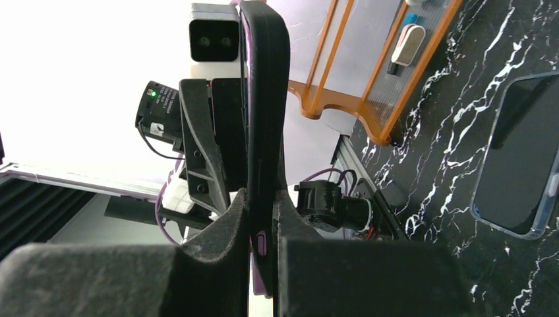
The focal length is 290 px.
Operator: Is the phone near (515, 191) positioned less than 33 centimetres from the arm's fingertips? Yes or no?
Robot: Yes
